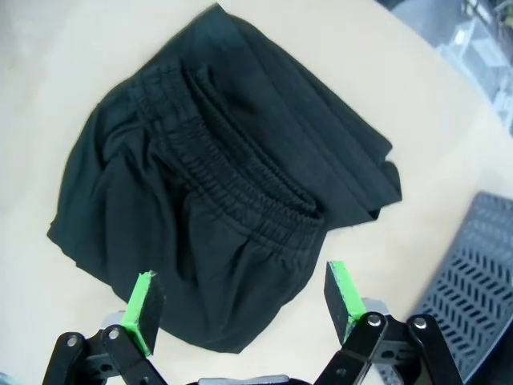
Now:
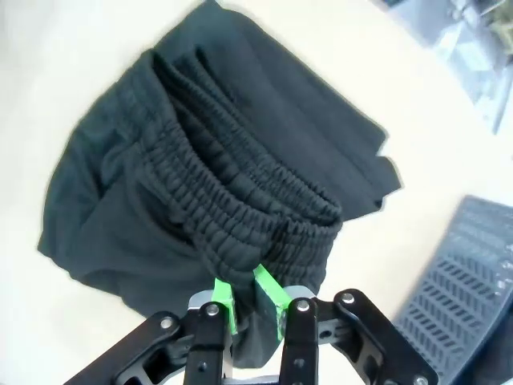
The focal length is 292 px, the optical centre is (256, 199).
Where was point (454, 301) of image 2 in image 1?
[469, 302]
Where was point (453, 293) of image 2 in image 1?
[467, 293]
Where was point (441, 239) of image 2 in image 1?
[456, 237]
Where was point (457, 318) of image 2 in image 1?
[471, 319]
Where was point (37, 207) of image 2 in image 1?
[47, 199]
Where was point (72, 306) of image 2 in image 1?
[80, 298]
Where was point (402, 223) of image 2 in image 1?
[415, 219]
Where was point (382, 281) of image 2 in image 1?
[395, 279]
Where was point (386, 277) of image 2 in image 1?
[399, 276]
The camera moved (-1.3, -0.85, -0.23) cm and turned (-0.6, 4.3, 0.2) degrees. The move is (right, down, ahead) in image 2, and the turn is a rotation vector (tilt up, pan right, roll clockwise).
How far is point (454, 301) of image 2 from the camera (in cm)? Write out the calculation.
Match in image 1: (469, 302)
Lens distortion: too large to triangulate
Estimated depth ≈ 26.2 cm
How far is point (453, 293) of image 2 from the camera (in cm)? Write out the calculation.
Match in image 1: (467, 293)
Lens distortion: too large to triangulate
Estimated depth ≈ 26.9 cm
